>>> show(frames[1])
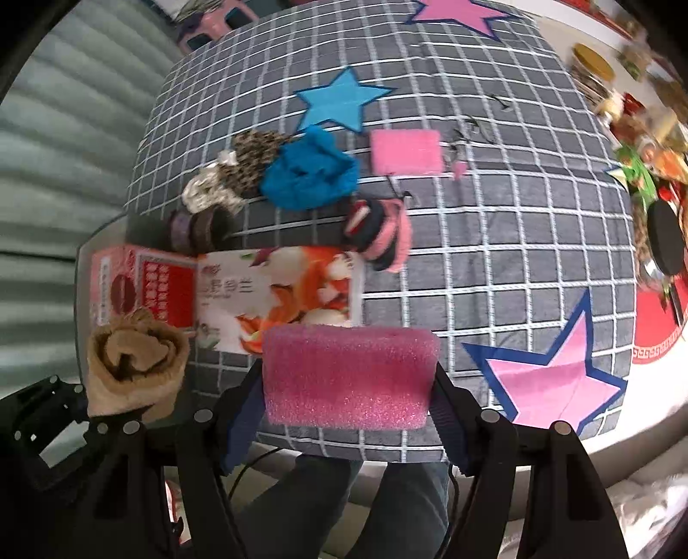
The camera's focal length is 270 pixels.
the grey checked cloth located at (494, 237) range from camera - 0.23 meters.
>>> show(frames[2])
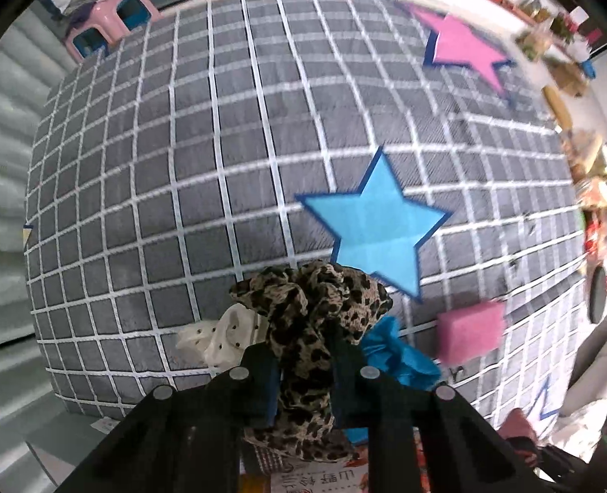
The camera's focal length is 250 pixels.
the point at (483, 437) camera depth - 0.04 meters.
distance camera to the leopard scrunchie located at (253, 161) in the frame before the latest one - 0.24 meters.
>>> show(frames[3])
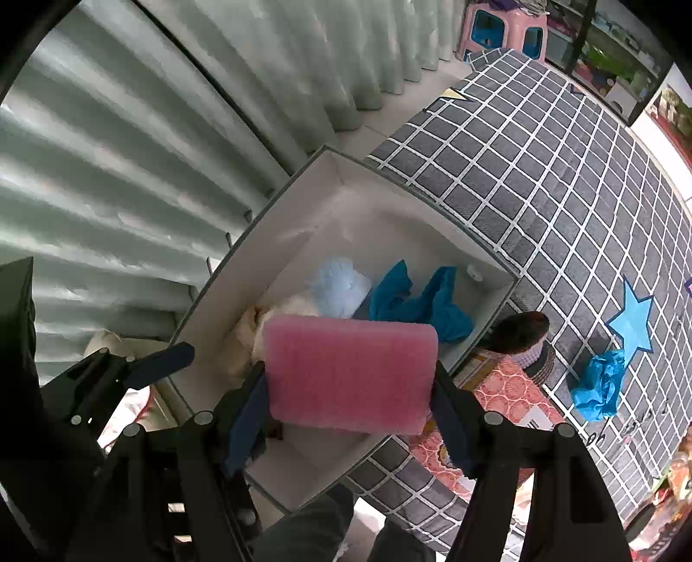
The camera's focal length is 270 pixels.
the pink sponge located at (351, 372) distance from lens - 0.10 meters.
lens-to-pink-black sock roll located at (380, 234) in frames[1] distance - 0.19 meters.
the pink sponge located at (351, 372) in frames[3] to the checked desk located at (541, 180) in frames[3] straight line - 0.35 meters.
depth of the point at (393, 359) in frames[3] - 0.10 meters.
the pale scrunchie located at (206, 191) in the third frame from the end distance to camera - 0.26 meters.
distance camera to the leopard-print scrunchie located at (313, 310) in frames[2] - 0.10 meters.
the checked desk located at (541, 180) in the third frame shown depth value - 0.26 meters.
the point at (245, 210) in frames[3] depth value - 0.94 meters.
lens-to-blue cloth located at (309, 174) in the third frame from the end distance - 0.23 meters.
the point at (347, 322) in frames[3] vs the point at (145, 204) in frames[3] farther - The point at (145, 204) in frames[3].
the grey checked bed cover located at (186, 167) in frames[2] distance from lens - 0.19 meters.
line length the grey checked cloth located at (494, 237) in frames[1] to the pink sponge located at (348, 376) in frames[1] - 0.21 meters.
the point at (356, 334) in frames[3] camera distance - 0.10 meters.
